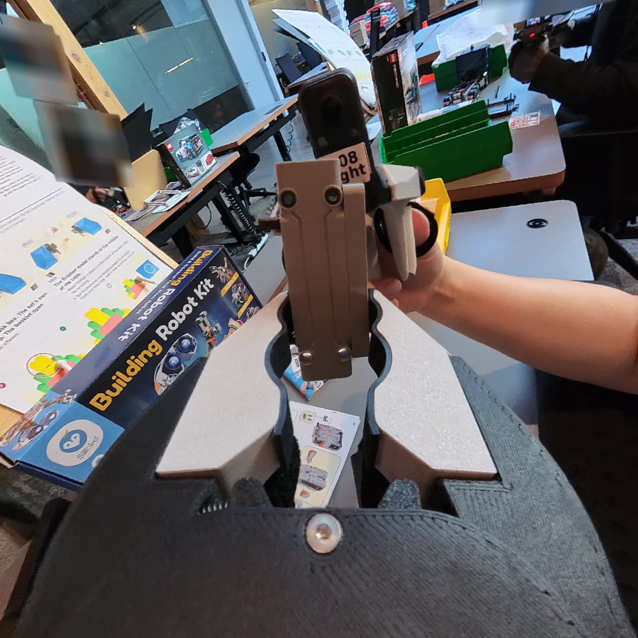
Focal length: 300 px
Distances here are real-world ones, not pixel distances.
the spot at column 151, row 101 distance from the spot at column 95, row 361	530.5 centimeters
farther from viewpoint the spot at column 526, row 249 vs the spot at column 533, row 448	the spot at column 526, row 249
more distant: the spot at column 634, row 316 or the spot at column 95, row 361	the spot at column 95, row 361
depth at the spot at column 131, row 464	6.6 centimeters
